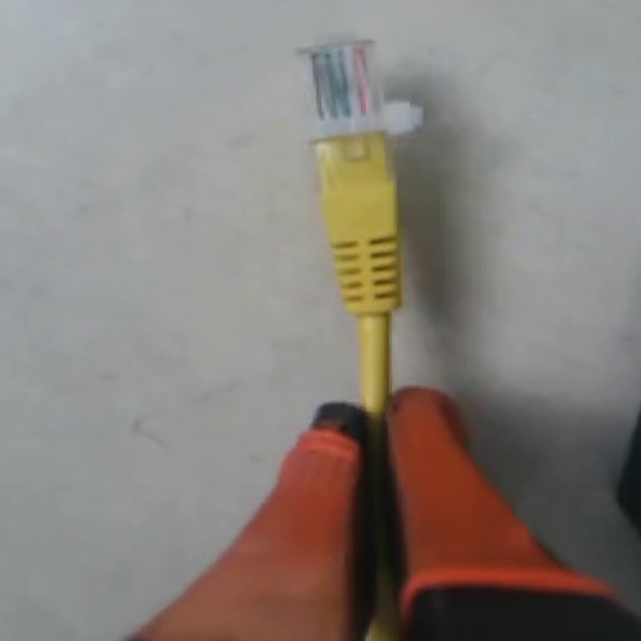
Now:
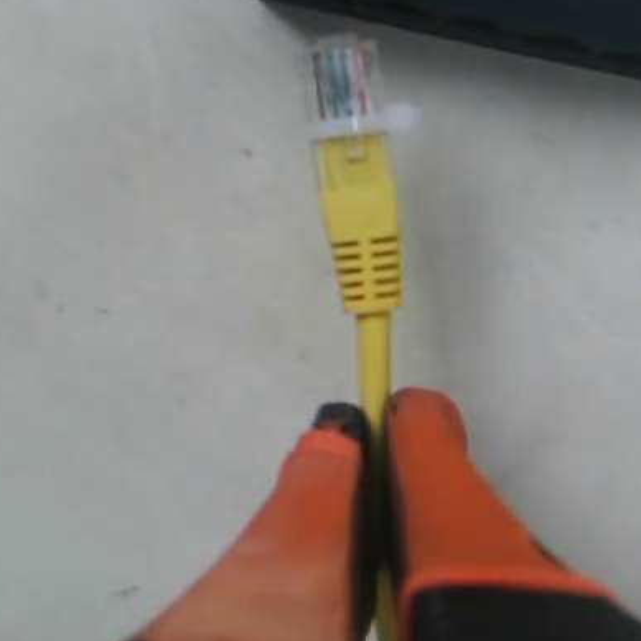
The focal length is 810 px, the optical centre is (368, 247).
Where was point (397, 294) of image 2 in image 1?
moved
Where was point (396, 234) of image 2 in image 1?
moved
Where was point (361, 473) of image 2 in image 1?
on the gripper
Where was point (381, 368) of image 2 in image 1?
moved
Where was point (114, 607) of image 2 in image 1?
out of view
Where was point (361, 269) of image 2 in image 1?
moved
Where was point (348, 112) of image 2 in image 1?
moved
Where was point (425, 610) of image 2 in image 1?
on the gripper
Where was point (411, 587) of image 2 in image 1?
on the gripper
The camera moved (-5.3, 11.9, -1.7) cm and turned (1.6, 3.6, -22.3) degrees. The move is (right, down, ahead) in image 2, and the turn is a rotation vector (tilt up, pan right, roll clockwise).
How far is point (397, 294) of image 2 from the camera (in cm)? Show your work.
In image 1: it moved, so can't triangulate
Estimated depth ≈ 11.5 cm
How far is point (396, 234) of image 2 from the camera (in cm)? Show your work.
In image 1: it moved, so can't triangulate
Estimated depth ≈ 11.3 cm
